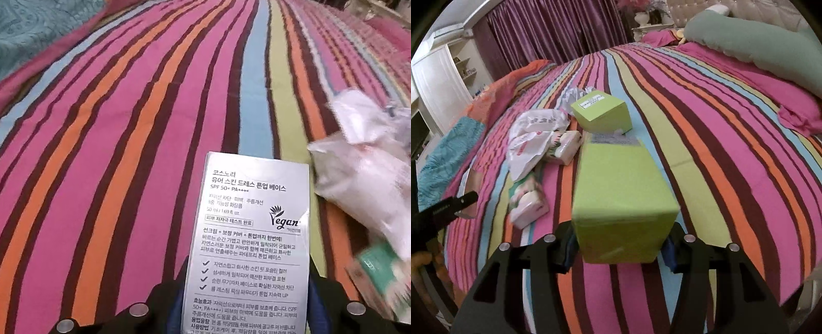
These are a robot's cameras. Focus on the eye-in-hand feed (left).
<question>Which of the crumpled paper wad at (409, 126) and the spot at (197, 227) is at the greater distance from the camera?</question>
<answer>The crumpled paper wad at (409, 126).</answer>
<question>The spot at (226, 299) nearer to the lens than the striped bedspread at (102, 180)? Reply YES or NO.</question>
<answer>YES.</answer>
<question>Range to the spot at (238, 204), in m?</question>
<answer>0.098 metres.</answer>
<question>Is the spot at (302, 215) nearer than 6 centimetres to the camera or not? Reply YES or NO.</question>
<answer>NO.</answer>
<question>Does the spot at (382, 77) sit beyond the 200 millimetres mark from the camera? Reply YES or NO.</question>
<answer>YES.</answer>
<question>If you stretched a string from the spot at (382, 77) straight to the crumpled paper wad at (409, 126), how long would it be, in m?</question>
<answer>0.282 metres.</answer>
